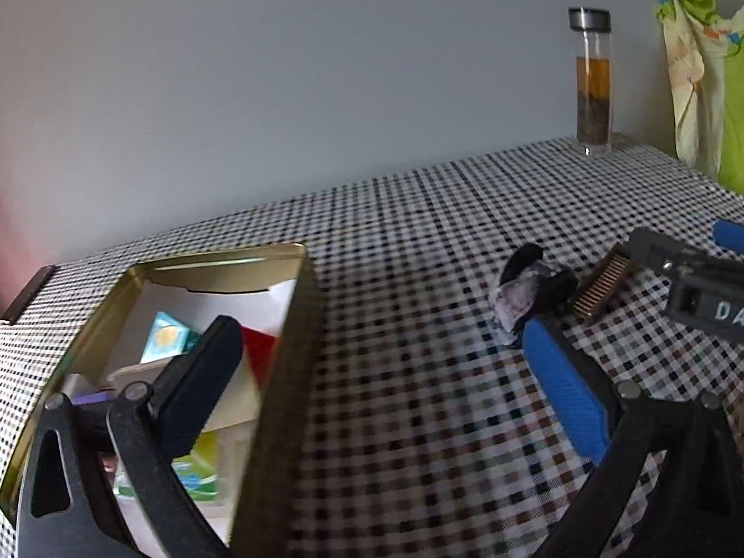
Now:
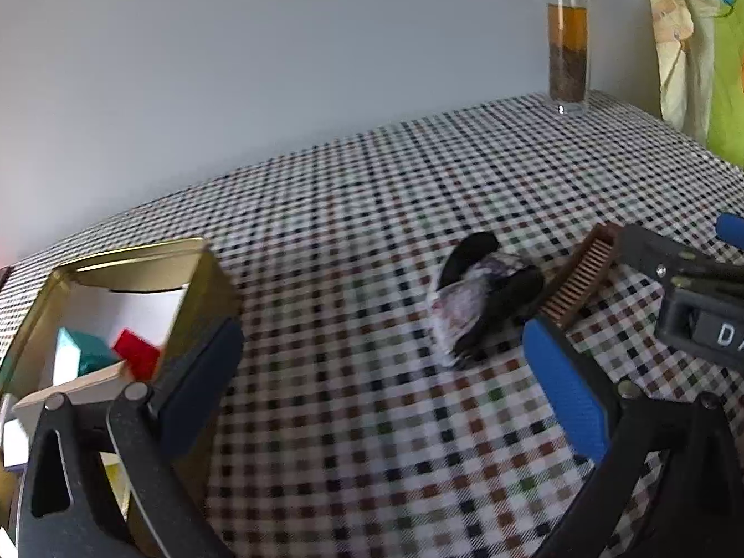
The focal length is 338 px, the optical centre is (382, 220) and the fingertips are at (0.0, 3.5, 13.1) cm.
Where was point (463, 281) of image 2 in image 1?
[518, 279]
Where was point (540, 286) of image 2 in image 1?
[574, 287]
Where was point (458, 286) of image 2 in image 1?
[515, 283]
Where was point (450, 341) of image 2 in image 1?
[511, 321]
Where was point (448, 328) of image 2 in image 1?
[509, 311]
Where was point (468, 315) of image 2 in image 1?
[524, 302]
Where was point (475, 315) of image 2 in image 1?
[529, 303]
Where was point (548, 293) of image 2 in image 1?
[579, 294]
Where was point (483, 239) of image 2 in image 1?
[531, 250]
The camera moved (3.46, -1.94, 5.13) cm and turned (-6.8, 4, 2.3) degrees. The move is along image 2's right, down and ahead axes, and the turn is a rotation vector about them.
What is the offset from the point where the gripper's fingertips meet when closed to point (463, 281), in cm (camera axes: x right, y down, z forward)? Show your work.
Match in image 1: (518, 279)
Lens distortion: small
With the camera's turn undone = (518, 279) rotated by (6.8, -4, -2.3) degrees = (491, 233)
Disparity in y = 233 - 281 = -48 px
Pixels from centre = 233 - 220 = 13 px
Depth = (focal length · move down - pixels from centre · move ahead) / disparity = (338 · (-1.94) - 13 · 5.13) / (-48) = (-655.72 - 66.69) / (-48) = -722.41 / (-48) = 15.1 cm
Right of the camera = (x - centre x) · depth / focal length = (463 - 382) · 15.1 / 338 = 3.6 cm
Down from the camera = (y - centre y) · depth / focal length = (281 - 220) · 15.1 / 338 = 2.7 cm
Offset = (right, down, depth) - fingertips = (3.6, 2.7, 15.1) - (0.0, 3.5, 13.1) = (3.6, -0.8, 2.0) cm
Between the fingers? no
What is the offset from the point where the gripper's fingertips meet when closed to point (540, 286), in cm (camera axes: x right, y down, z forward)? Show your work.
Match in image 1: (574, 287)
Lens distortion: large, but it mostly cancels out here
With the camera's turn undone = (574, 287) rotated by (6.8, -4, -2.3) degrees = (543, 238)
Disparity in y = 238 - 286 = -48 px
Pixels from centre = 238 - 220 = 18 px
Depth = (focal length · move down - pixels from centre · move ahead) / disparity = (338 · (-1.94) - 18 · 5.13) / (-48) = (-655.72 - 92.34) / (-48) = -748.06 / (-48) = 15.6 cm
Right of the camera ≈ 8.0 cm
Down from the camera ≈ 3.3 cm
Offset = (right, down, depth) - fingertips = (8.0, 3.3, 15.6) - (0.0, 3.5, 13.1) = (8.0, -0.2, 2.5) cm
Between the fingers? no
